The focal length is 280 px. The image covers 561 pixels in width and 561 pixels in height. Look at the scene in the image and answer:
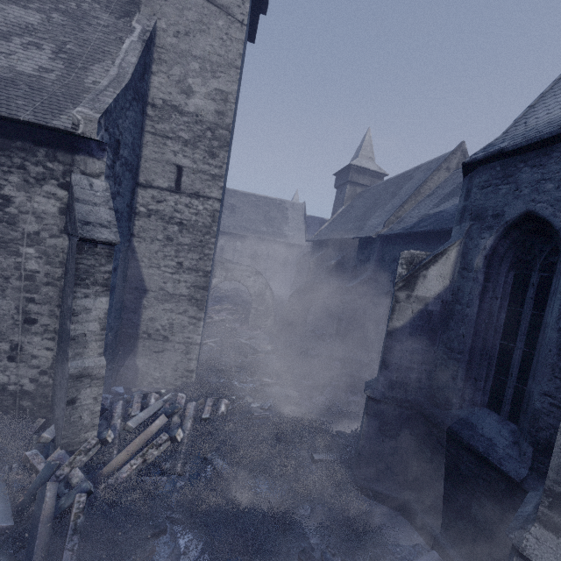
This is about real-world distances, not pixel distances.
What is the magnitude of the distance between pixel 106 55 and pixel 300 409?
11.3 metres

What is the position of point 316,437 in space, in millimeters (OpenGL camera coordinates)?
(967, -4286, -7641)

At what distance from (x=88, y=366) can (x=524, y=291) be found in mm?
8279

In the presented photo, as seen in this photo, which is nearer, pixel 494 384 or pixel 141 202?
pixel 494 384

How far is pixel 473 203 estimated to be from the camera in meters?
5.55

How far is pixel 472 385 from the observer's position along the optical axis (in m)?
5.40

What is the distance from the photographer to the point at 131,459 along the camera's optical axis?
235 inches

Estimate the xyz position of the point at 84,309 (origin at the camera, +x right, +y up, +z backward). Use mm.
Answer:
(-3839, -575, -5496)

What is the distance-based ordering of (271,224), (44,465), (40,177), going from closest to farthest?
(44,465) → (40,177) → (271,224)

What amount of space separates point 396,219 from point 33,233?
16356 mm

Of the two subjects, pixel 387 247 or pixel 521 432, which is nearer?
pixel 521 432

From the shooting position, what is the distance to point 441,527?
532 centimetres

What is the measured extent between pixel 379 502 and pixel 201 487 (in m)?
3.94

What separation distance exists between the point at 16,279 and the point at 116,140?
3.87 meters

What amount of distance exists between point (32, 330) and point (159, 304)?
329 cm

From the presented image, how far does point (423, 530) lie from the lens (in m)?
5.53

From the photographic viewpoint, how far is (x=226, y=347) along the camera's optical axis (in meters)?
13.8

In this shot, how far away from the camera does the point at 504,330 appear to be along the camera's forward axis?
5184mm

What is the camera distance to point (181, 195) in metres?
8.92

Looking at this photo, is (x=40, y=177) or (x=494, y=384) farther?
(x=40, y=177)

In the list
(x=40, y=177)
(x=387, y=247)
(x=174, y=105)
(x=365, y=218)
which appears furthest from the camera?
(x=365, y=218)

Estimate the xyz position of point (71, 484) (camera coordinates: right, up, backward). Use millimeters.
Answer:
(-3817, -3721, -5121)

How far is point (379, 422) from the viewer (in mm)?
6258
